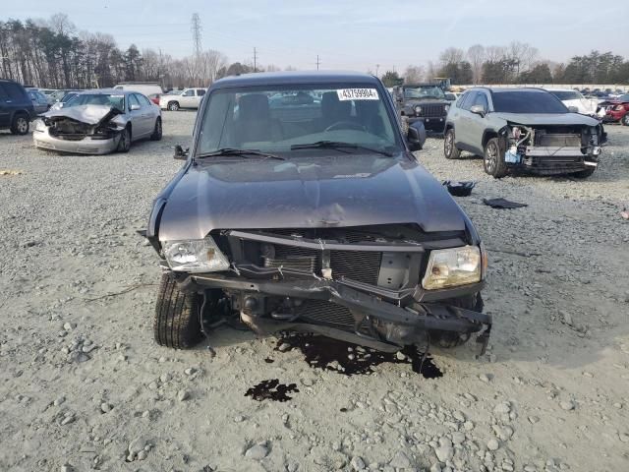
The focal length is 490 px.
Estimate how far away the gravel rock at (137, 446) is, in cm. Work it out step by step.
Endpoints: (127, 447), (150, 447)
Actual size ≈ 11.2 cm
Size in the image = 150 - 127 = 23 px
Distance = focal length * actual size / size in the image = 490 * 11.2 / 23 = 238.6 cm
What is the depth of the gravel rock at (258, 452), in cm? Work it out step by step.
Endpoints: (245, 455), (268, 448)
Actual size ≈ 12.3 cm
Size in the image = sqrt((268 - 245)^2 + (455 - 448)^2) = 24 px
Distance = focal length * actual size / size in the image = 490 * 12.3 / 24 = 251.1 cm
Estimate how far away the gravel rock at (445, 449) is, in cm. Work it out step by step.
Endpoints: (444, 437), (444, 462)
Actual size ≈ 12.6 cm
Size in the image = 462 - 437 = 25 px
Distance = focal length * actual size / size in the image = 490 * 12.6 / 25 = 247.0 cm
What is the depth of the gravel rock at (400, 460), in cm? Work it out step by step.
Endpoints: (390, 462), (410, 462)
Actual size ≈ 9.9 cm
Size in the image = 410 - 390 = 20 px
Distance = focal length * actual size / size in the image = 490 * 9.9 / 20 = 242.6 cm
